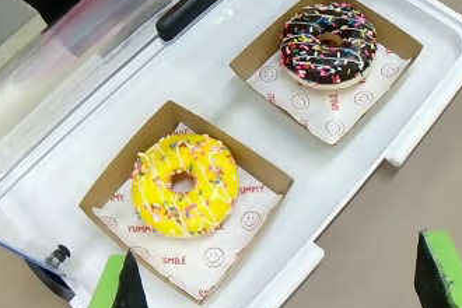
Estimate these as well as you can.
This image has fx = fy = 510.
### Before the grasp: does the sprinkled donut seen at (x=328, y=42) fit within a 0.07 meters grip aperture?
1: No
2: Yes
1

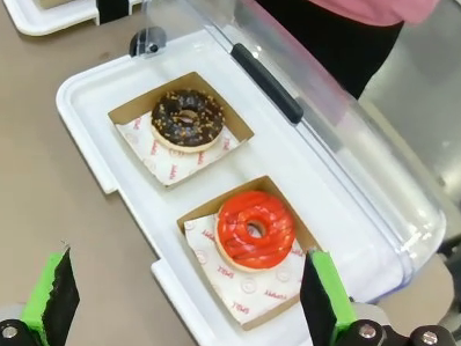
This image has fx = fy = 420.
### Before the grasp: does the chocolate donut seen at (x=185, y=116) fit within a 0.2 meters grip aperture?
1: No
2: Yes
2

